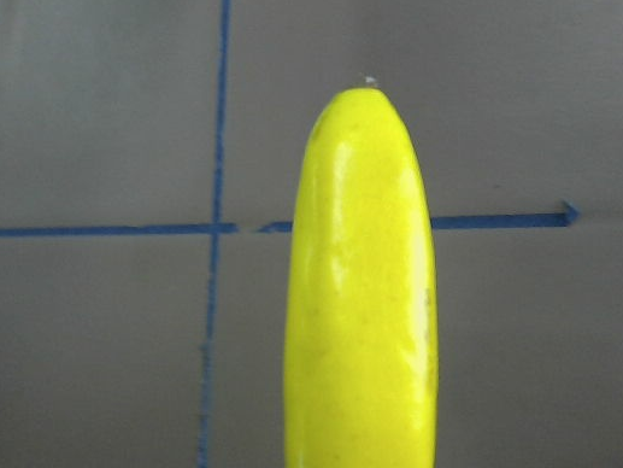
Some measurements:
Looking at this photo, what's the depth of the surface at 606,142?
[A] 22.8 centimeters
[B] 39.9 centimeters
[B] 39.9 centimeters
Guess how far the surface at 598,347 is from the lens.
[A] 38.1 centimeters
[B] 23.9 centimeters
[A] 38.1 centimeters
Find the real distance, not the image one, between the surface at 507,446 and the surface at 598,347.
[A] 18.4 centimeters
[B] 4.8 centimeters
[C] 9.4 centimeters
[C] 9.4 centimeters
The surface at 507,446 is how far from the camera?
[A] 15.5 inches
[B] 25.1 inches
[A] 15.5 inches
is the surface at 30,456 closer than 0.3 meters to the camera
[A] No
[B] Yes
[A] No
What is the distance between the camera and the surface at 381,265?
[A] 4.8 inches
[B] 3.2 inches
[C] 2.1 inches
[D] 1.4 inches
[A] 4.8 inches
